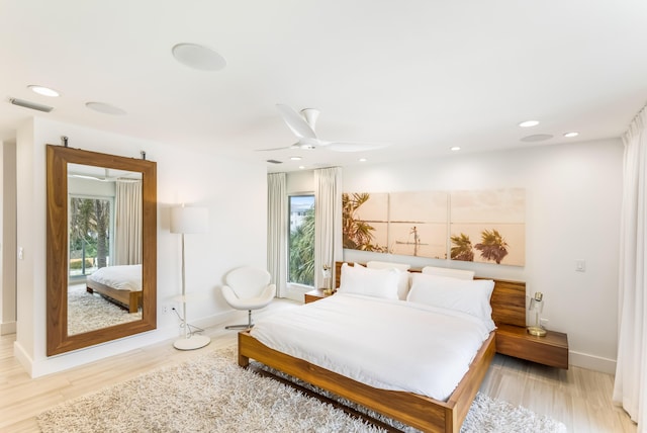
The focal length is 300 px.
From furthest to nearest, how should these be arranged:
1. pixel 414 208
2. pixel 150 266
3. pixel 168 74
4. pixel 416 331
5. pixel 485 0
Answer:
1. pixel 414 208
2. pixel 150 266
3. pixel 416 331
4. pixel 168 74
5. pixel 485 0

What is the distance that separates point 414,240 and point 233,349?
2.84 metres

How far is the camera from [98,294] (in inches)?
130

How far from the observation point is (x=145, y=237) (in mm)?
3631

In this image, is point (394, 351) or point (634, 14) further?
point (394, 351)

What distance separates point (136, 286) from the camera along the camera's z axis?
11.8 feet

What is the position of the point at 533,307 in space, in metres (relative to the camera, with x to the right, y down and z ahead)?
(2.49, 1.07, 3.59)

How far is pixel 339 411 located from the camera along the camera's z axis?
2.45m

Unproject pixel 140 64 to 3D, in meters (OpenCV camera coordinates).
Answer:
(-1.09, -0.91, 1.80)

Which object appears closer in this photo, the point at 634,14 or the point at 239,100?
the point at 634,14

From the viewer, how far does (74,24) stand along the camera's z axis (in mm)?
1437

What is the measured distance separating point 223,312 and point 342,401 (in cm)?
259

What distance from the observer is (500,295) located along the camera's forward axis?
12.0ft

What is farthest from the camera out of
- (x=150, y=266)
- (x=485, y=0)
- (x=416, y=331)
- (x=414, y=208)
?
(x=414, y=208)

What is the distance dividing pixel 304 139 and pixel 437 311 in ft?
7.97

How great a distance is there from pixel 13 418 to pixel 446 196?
4865 millimetres

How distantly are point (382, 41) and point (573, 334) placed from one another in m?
3.84

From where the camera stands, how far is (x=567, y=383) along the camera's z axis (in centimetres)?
298

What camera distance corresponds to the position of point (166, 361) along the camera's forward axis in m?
3.29

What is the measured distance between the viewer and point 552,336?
10.7 ft

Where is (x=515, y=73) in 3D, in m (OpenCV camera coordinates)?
(1.17, -0.88, 1.85)

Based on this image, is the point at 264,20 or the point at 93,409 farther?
the point at 93,409

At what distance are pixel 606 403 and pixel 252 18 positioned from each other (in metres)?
4.00
